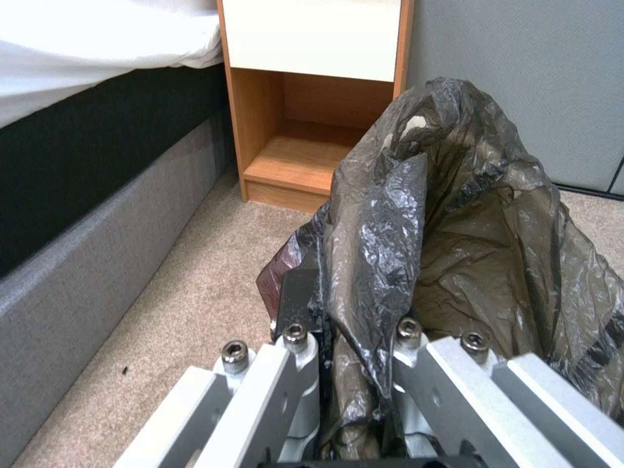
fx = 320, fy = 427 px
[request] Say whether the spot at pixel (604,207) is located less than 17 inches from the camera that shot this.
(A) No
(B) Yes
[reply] (A)
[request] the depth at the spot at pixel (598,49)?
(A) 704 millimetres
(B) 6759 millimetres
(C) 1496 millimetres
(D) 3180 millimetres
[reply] (A)
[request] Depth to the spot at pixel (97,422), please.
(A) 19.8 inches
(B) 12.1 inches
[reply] (A)
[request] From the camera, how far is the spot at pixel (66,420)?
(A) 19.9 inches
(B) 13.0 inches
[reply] (A)
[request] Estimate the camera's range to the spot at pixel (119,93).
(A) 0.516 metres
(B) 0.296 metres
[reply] (A)
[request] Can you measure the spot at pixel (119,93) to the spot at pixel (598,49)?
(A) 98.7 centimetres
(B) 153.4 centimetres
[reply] (A)
